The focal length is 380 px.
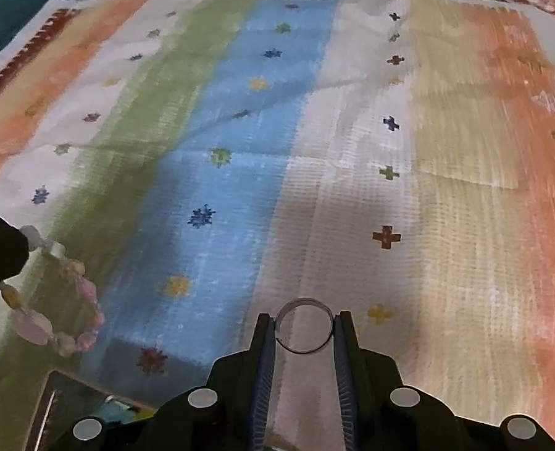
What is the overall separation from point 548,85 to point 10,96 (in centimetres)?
75.4

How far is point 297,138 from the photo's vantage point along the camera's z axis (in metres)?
0.323

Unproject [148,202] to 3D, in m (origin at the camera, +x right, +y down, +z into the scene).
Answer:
(-0.109, -0.019, 0.307)

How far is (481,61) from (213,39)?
1.094 feet

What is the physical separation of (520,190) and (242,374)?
284mm

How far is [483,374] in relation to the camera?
0.198 m

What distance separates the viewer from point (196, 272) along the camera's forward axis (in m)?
0.265

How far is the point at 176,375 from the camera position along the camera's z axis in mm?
225

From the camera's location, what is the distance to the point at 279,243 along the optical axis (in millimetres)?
269

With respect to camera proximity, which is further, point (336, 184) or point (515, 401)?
point (336, 184)

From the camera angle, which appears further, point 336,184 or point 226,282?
point 336,184

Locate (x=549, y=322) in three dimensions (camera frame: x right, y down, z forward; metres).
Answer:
(0.188, 0.067, 0.209)

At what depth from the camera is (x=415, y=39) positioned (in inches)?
15.78

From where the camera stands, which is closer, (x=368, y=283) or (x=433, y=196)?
(x=368, y=283)

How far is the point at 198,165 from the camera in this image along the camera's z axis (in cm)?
32.2

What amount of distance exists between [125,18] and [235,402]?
0.645m

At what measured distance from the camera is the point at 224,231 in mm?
281

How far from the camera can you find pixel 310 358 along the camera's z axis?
222mm

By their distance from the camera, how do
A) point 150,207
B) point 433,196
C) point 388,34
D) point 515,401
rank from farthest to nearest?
point 388,34 > point 150,207 > point 433,196 > point 515,401

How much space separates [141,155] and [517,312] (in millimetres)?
341

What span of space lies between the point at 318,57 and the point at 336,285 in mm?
271

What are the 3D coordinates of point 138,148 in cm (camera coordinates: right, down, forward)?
(-13.5, -7.4, 34.6)

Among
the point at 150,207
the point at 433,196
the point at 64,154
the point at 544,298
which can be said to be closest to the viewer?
the point at 544,298
